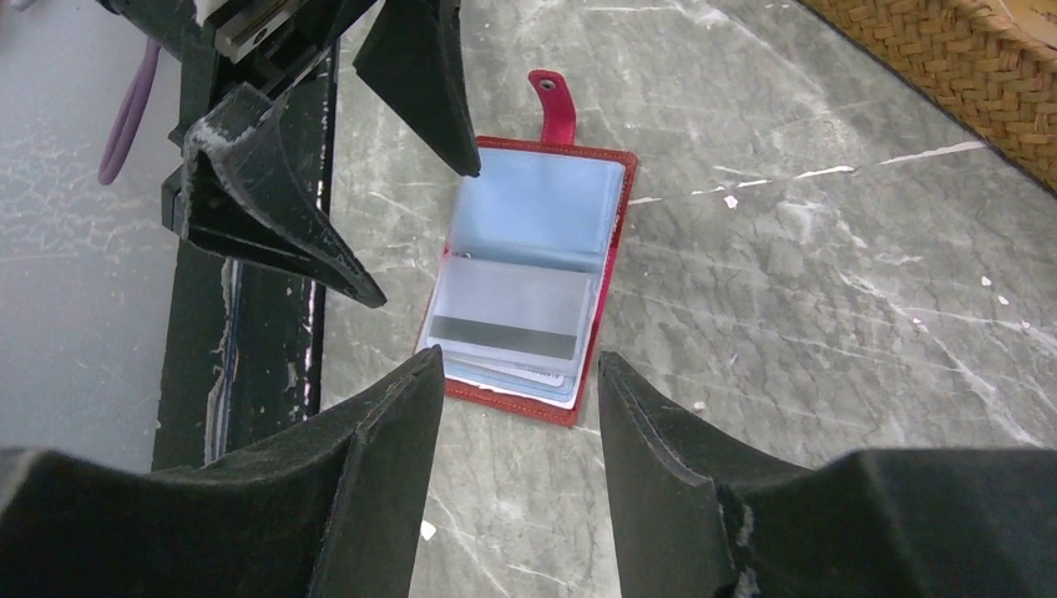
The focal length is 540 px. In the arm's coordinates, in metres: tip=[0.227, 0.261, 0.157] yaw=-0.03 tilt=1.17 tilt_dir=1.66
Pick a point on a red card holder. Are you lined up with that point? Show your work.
Red card holder: pixel (556, 142)
Where the gripper would land, going straight down: (603, 407)
Offset right in the image ≈ -0.023 m
Offset up in the image ≈ 0.158 m
Image right, in the arm's axes = (cos(yaw), sin(yaw)) = (cos(-0.03), sin(-0.03)) = (1.000, -0.030)
Image up, in the arm's axes = (-sin(yaw), cos(yaw)) = (0.030, 1.000)
Move = offset right * image right + offset up * image up = -0.023 * (1.000, -0.030) + 0.158 * (0.030, 1.000) = (-0.018, 0.159) m
New position = tip + move = (0.227, 0.261) + (-0.018, 0.159) = (0.209, 0.420) m
Distance to move = sqrt((-0.018)^2 + 0.159^2) = 0.160 m
Lined up (within 0.02 m)? 0.160 >= 0.02, so no
